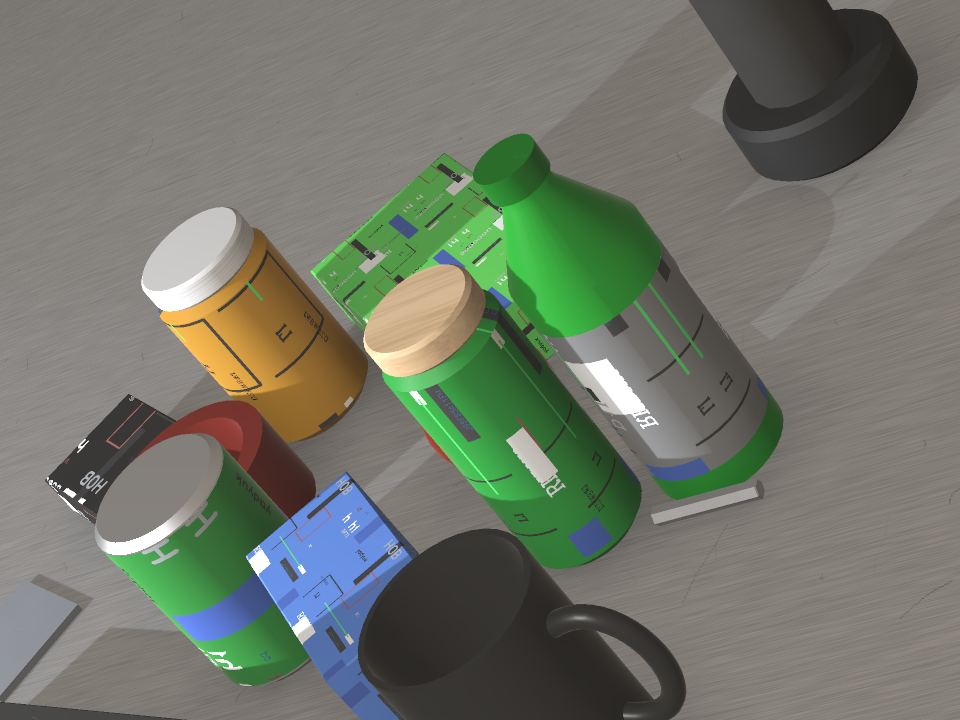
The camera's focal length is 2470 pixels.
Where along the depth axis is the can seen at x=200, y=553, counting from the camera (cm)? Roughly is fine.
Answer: 114 centimetres
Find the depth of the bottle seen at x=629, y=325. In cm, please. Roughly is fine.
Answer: 104 centimetres
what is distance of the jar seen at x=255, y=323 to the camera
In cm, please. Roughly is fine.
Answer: 128 centimetres
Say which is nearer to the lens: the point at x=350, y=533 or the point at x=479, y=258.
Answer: the point at x=350, y=533
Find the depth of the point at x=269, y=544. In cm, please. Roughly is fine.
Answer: 114 centimetres
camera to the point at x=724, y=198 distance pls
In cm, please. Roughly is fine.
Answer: 126 centimetres
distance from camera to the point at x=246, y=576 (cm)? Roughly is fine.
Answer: 115 centimetres
